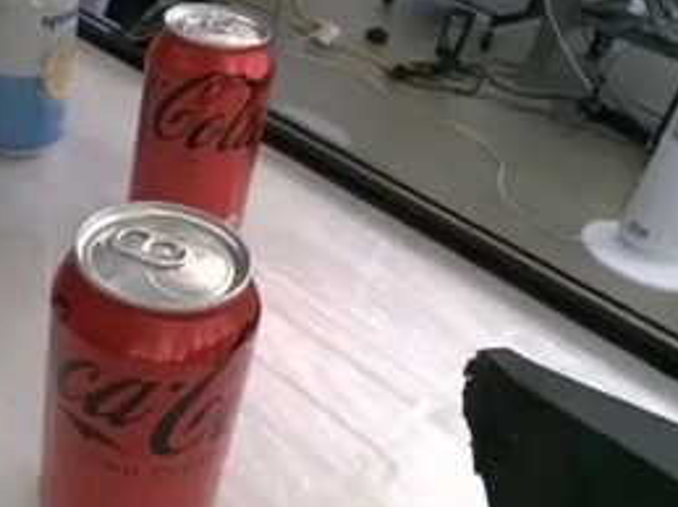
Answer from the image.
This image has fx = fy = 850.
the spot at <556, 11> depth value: 3.607 m
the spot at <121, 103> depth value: 0.601 m
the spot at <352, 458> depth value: 0.383 m
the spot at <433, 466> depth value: 0.394 m
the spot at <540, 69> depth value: 3.561 m
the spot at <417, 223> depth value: 0.552 m
